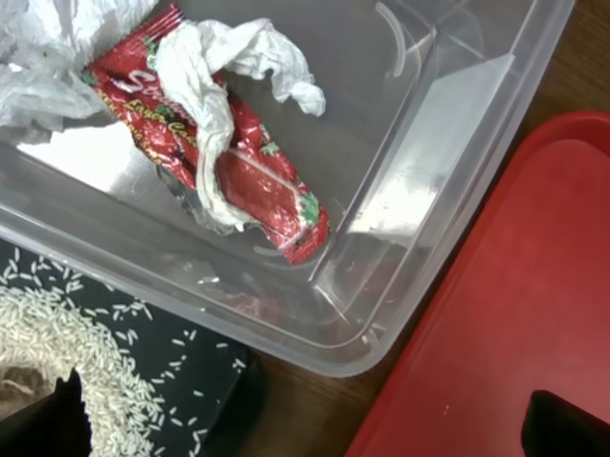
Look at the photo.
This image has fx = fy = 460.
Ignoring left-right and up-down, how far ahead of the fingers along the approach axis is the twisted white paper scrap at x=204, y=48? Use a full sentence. Along where the gripper points, the separation between its tips and the twisted white paper scrap at x=204, y=48 is 155mm.
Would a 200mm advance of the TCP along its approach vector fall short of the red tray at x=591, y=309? nope
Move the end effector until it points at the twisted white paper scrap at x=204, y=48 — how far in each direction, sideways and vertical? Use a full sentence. In its own frame, the gripper should go toward the twisted white paper scrap at x=204, y=48 by 46mm to the left and 65mm up.
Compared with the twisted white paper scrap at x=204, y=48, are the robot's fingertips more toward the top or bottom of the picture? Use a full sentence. The robot's fingertips are closer to the bottom edge than the twisted white paper scrap at x=204, y=48.
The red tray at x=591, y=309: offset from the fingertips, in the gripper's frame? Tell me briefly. Shift 179mm to the right, 84mm down and 169mm forward.
